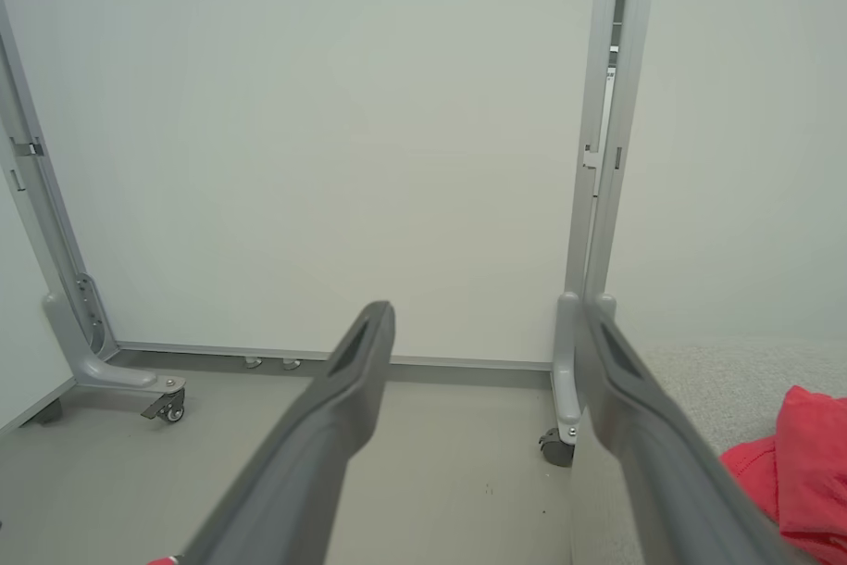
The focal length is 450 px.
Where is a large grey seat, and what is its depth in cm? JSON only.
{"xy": [725, 378], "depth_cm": 40.7}
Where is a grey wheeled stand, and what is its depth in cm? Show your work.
Position in the image: (100, 375)
Opposite edges: (52, 326), (181, 416)
Span in the image = √((181 - 52)² + (416 - 326)²) = 157 px
True span ≈ 27.4 cm
Depth = focal length · true span / span in the image = 450 · 27.4 / 157 = 78.5 cm
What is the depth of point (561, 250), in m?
0.80
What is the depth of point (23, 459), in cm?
75.2
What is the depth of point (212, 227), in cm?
82.8
